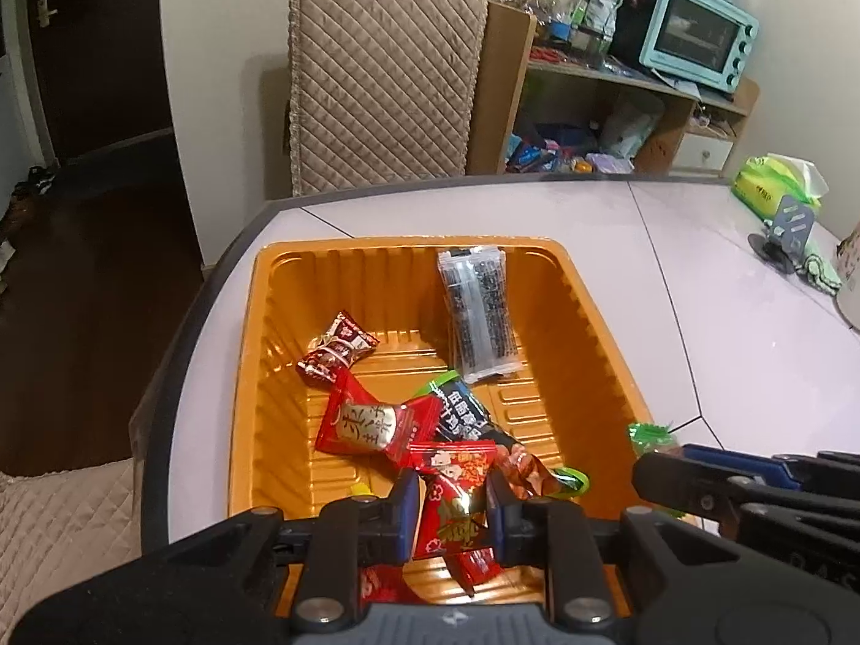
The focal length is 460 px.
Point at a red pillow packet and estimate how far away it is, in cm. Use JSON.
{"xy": [358, 423], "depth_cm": 25.3}
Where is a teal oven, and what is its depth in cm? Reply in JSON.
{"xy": [699, 39], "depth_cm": 93.5}
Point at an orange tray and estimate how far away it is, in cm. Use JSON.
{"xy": [573, 401], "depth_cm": 28.4}
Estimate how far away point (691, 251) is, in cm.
48.7
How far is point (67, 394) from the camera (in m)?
1.008
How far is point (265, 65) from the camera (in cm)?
91.0
